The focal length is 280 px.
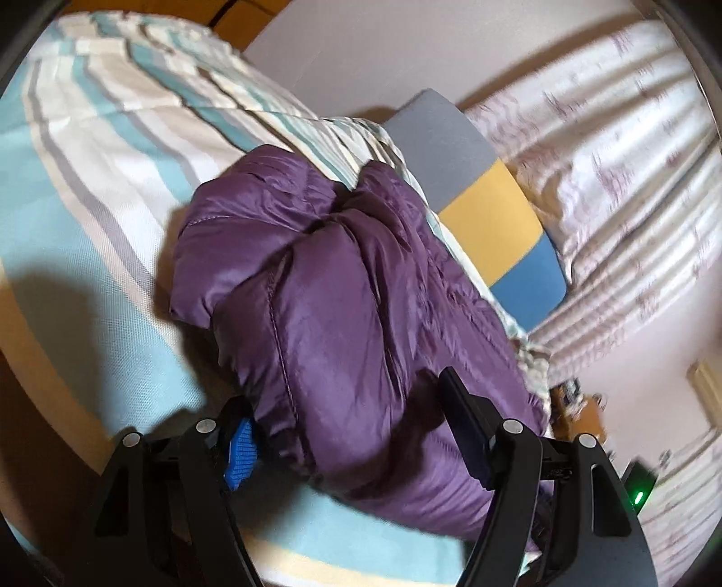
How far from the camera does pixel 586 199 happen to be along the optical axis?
2.936 ft

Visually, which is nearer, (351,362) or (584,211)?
(351,362)

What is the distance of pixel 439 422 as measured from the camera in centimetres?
10.2

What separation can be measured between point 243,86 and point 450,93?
112.1 cm

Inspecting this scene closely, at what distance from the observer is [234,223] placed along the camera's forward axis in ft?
0.316

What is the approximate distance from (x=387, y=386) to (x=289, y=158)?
0.135m

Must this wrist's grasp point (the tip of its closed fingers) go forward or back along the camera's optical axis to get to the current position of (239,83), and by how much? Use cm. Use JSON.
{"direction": "forward", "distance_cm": 12.2}

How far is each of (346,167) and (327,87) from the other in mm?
1095

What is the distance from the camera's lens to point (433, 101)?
2.641 feet

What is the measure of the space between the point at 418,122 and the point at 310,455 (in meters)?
1.043

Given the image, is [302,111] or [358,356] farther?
[302,111]

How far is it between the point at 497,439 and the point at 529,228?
1190 millimetres

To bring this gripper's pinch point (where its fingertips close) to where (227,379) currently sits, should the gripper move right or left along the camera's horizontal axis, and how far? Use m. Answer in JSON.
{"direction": "left", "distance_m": 0.051}

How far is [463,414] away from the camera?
3.41 inches

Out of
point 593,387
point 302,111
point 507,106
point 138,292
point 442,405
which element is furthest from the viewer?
point 593,387

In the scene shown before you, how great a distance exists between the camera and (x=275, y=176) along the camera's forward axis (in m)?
0.129

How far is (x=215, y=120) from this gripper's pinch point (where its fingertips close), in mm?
233

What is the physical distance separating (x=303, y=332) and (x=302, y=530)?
7.9 centimetres

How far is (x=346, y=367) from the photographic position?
0.086m

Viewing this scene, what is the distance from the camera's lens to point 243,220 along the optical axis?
10.0 cm

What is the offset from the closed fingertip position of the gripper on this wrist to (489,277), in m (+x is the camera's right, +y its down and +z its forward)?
(0.524, -0.141, 0.931)

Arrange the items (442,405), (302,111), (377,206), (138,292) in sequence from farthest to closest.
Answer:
(302,111), (377,206), (442,405), (138,292)

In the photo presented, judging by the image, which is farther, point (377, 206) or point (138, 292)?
point (377, 206)

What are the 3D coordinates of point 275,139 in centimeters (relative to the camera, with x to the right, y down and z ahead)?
(-8.7, -16.6, 24.0)

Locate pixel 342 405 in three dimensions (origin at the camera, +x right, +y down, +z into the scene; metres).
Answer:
(-0.006, 0.031, 0.081)

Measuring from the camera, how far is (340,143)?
398 mm

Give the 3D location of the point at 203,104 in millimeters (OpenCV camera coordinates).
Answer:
(-144, -182, 176)
